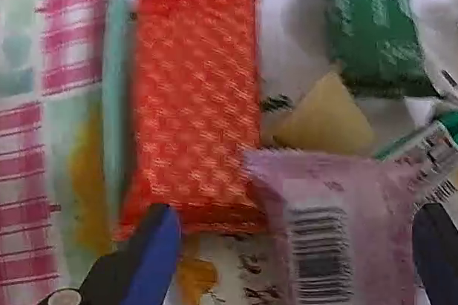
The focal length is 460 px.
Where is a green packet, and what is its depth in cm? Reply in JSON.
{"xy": [377, 31], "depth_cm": 21.8}
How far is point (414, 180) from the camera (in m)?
0.158
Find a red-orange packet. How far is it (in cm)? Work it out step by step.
Position in the image: (199, 105)
Endpoints: (132, 111), (260, 108)
Apparent size = sqrt((260 - 132)^2 + (111 - 108)^2) = 128 px
Actual size: about 5.3 cm
Depth = focal length * actual size / apparent size = 460 * 5.3 / 128 = 19.0 cm
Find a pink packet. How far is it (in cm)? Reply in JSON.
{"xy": [340, 283], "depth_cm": 13.9}
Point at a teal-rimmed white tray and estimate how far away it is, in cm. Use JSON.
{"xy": [119, 61], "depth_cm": 20.4}
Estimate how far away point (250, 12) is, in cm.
21.0
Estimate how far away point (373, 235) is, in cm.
14.4
